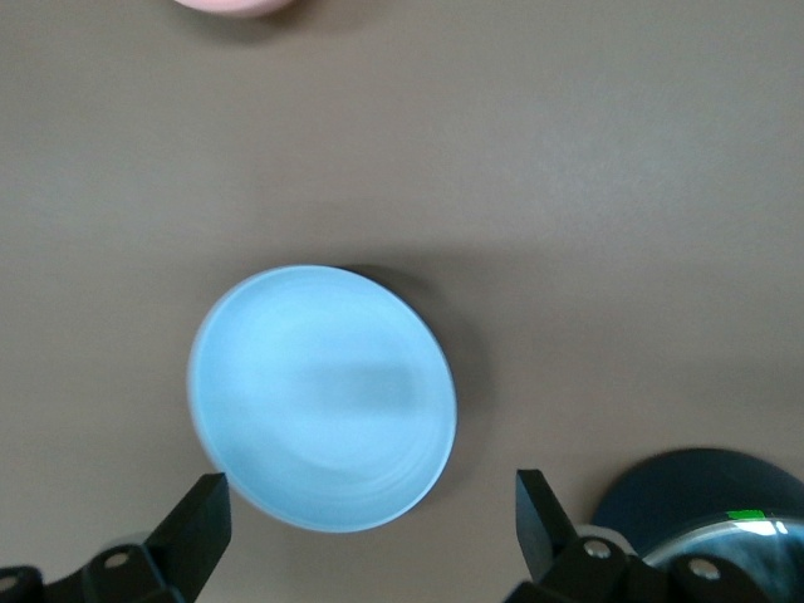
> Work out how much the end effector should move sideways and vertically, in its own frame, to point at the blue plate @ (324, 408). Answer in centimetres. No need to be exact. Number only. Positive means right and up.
-5, -4
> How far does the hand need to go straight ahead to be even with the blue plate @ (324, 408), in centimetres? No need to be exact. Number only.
20
